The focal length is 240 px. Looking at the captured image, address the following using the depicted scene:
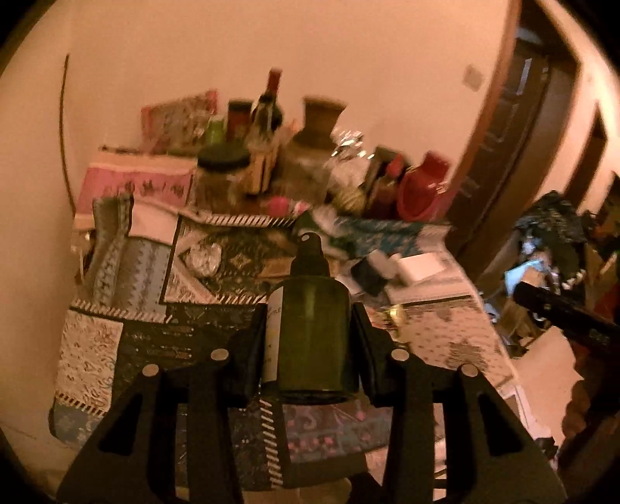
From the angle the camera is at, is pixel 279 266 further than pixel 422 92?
No

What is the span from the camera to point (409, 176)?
470 millimetres

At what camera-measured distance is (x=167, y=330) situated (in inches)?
10.16

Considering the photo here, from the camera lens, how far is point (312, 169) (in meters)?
0.419

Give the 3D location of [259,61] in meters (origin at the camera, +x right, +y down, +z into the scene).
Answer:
(-0.128, -0.469, 0.446)

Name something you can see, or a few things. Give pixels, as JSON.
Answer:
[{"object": "dark green glass spray bottle", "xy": [313, 333]}, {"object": "patchwork-clothed table", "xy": [93, 349]}]

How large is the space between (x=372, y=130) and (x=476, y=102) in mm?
464

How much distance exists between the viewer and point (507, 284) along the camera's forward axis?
3.490ft

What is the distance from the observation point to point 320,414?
22.4 centimetres

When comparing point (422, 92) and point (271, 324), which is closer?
point (271, 324)

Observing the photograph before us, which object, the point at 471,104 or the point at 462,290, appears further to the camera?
the point at 471,104

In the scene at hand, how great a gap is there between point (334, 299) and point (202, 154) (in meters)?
0.333

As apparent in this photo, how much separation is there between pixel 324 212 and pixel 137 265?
320 millimetres

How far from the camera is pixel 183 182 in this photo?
406mm

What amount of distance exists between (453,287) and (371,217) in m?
0.240

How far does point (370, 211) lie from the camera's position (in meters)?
0.521

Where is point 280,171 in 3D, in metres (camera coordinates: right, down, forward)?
(-0.059, -0.154, 0.450)

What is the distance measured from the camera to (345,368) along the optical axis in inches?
3.11
